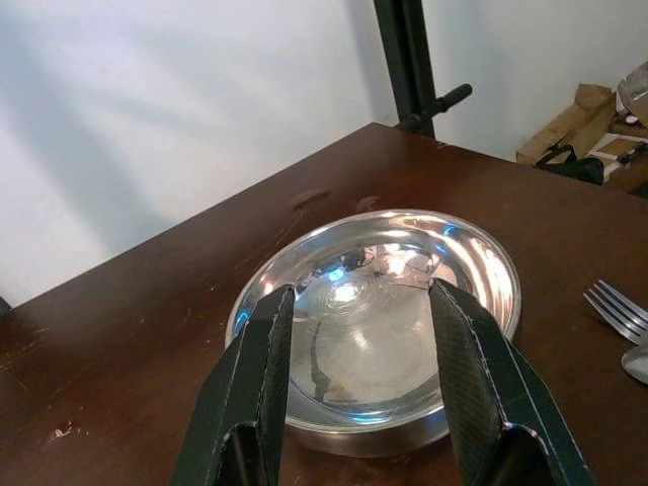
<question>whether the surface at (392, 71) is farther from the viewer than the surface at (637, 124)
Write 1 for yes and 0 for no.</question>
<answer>0</answer>
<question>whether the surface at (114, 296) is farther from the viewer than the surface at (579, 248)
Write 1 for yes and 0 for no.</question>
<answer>1</answer>
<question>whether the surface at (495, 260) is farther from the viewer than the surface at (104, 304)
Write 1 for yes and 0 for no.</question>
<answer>0</answer>
